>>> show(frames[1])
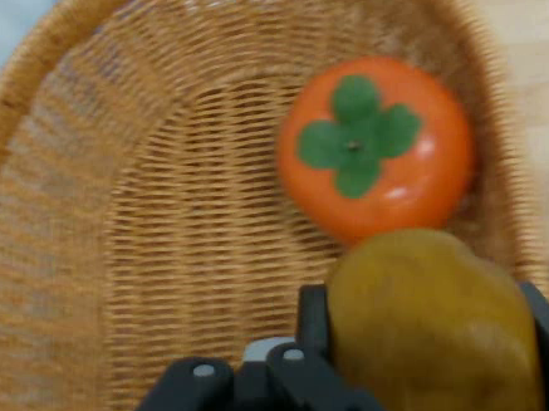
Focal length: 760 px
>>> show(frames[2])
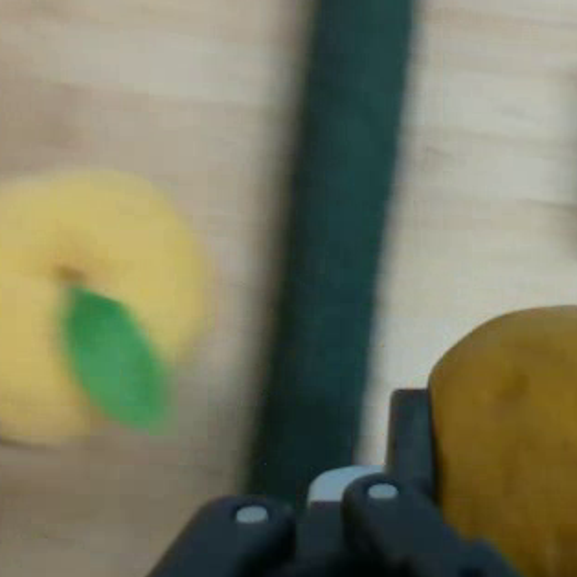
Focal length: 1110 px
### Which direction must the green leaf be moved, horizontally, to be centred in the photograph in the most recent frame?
Right.

